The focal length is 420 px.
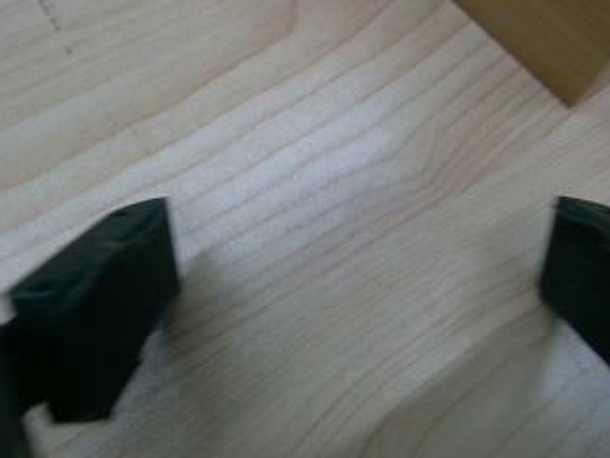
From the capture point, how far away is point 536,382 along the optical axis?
0.296ft

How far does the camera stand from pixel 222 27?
0.138 metres

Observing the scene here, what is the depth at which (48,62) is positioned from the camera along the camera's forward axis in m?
0.135

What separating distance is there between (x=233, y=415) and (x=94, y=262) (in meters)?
0.046

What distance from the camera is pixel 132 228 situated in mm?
77

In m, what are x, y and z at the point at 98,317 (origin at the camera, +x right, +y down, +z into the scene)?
(-0.031, 0.013, 0.065)

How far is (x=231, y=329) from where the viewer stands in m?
0.099

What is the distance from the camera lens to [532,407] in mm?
88

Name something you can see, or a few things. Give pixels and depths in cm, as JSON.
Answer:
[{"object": "box", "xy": [563, 42], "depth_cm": 10.8}]

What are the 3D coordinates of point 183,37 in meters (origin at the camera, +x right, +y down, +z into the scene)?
(-0.039, -0.062, 0.137)

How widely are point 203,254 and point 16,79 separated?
0.282 ft

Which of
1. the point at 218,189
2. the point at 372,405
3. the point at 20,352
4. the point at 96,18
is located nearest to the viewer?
the point at 20,352

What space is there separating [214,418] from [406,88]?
10.4cm

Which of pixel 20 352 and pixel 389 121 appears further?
pixel 389 121

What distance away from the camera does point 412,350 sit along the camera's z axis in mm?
94

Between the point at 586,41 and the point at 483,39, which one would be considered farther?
the point at 483,39

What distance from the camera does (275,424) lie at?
0.090 metres

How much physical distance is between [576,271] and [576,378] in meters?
0.032
